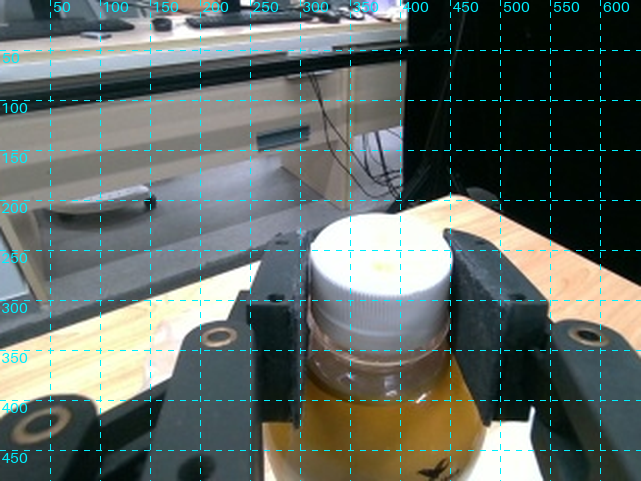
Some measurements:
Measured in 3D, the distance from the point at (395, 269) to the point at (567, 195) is 1.5 m.
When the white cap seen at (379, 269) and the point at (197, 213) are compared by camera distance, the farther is the point at (197, 213).
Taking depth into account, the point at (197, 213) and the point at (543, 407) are 1.9 m apart.
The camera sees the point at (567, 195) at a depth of 1.4 m.
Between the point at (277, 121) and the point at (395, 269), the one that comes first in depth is the point at (395, 269).
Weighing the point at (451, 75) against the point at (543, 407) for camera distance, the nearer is the point at (543, 407).
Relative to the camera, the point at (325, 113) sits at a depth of 1.6 m.
